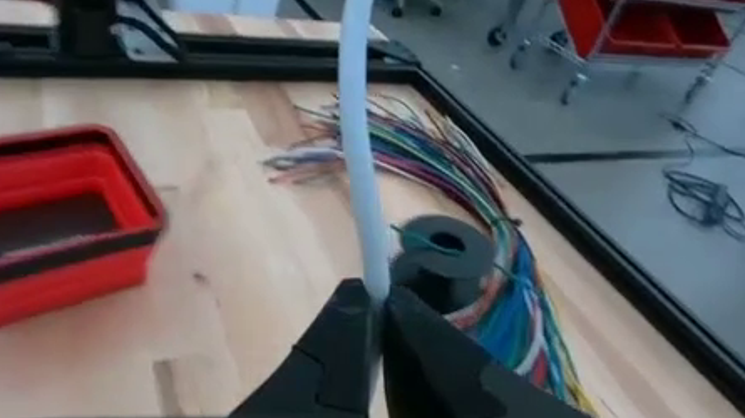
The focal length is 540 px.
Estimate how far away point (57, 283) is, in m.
0.288
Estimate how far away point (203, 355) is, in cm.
30.3
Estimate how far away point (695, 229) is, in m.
2.122
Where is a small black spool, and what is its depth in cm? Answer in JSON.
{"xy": [444, 263], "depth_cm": 35.5}
